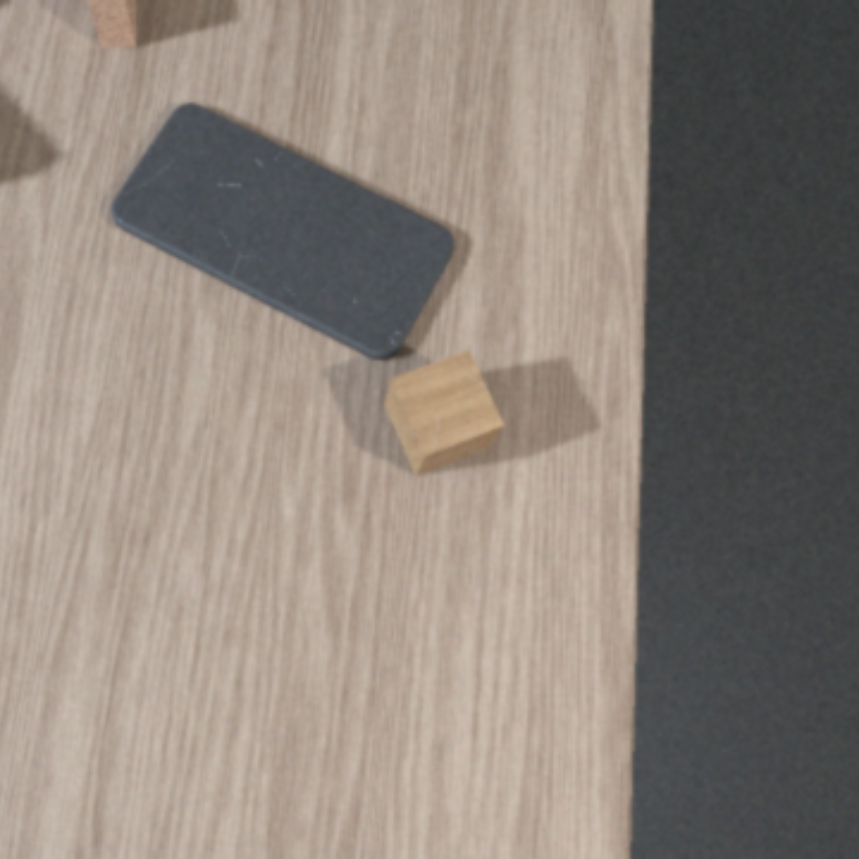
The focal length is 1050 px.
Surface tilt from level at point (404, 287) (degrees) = 0°
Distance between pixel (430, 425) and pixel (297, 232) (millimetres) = 117 mm
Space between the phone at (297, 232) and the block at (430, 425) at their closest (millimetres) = 18 mm
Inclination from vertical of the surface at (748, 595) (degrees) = 90°
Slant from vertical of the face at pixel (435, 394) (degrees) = 90°
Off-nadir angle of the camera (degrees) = 17°
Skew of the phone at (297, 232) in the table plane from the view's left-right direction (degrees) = 27°
